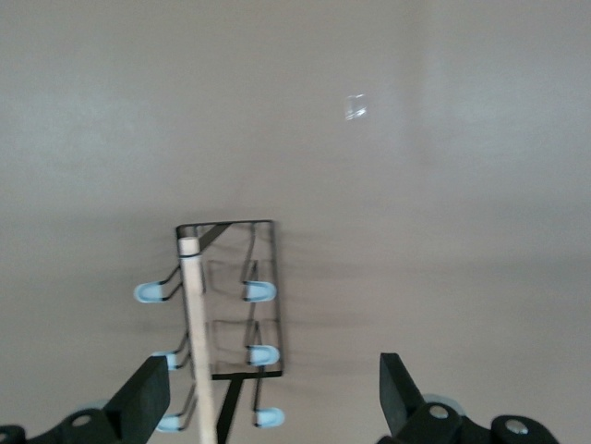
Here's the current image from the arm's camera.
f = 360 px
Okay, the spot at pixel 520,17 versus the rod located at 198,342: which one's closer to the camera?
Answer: Going with the rod located at 198,342.
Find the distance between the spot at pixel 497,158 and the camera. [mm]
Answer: Depth: 471 millimetres.
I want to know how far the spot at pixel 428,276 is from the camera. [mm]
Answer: Maybe 499 millimetres.
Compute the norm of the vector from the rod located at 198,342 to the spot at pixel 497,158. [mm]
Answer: Straight line: 431 millimetres.
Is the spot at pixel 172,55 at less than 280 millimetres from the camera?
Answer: no
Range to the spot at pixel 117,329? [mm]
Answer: It's 512 millimetres away.
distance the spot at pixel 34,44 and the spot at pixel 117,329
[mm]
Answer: 389 millimetres
